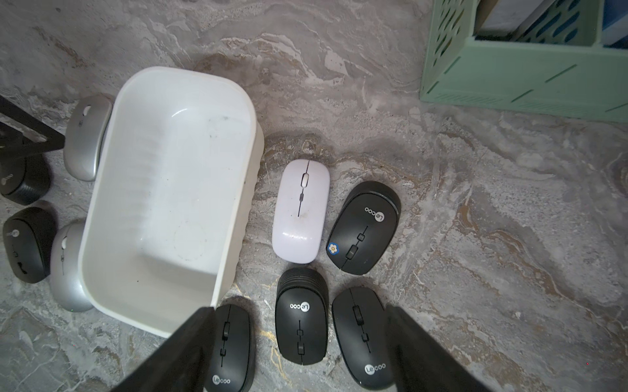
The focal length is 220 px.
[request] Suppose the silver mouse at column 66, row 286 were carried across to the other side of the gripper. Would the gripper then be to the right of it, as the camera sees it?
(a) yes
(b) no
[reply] b
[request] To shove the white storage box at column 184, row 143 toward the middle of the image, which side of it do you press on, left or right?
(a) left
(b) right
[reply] a
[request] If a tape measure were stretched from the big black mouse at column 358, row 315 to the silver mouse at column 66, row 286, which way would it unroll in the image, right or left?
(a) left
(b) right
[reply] a
